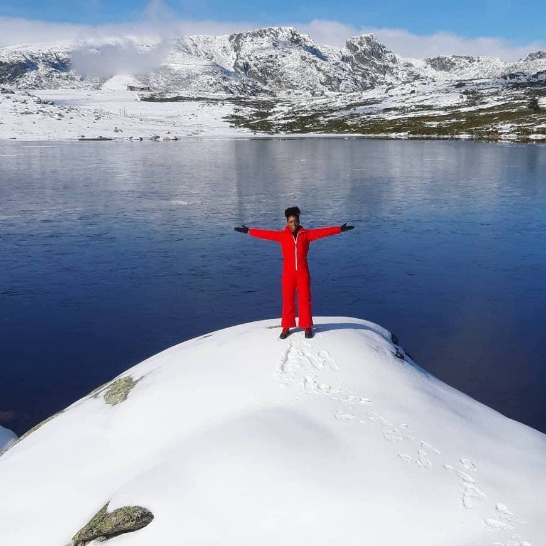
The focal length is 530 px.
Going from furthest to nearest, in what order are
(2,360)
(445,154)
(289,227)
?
(445,154) > (2,360) > (289,227)

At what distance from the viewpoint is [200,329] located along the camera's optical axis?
12391 millimetres

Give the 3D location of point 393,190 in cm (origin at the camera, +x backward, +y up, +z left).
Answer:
(-3130, 487, -709)

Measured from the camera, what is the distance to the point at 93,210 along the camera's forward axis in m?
25.4

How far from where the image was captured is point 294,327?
29.2 feet

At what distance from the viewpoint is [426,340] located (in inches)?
468

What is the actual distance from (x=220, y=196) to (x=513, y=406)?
2240 cm

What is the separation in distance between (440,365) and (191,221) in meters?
14.7

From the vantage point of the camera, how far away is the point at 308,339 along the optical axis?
8219 mm

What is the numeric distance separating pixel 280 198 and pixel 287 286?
2060 cm

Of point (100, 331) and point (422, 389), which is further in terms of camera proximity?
point (100, 331)

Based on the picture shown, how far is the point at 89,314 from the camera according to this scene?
1330 cm

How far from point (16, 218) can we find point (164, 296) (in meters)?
12.7

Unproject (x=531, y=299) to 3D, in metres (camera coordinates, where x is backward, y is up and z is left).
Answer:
(-13.98, -0.70, -6.81)

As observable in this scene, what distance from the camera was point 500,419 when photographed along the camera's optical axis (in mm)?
7098

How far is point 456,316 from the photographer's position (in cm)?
1305

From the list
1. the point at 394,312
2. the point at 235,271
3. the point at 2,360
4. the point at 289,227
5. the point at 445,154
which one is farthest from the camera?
the point at 445,154

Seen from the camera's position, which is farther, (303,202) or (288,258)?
(303,202)

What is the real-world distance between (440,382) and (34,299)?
1086 centimetres

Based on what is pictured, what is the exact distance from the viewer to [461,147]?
209 feet

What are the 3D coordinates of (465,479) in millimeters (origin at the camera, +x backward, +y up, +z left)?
(-5156, -2003, -1875)

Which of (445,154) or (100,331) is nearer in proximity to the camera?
(100,331)

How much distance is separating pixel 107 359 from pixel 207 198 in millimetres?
18605
